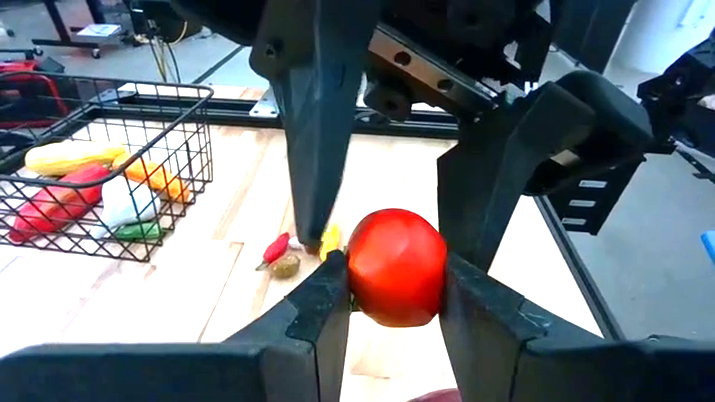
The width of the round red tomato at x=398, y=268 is 26 millimetres.
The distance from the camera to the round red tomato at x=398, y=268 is 92 millimetres.
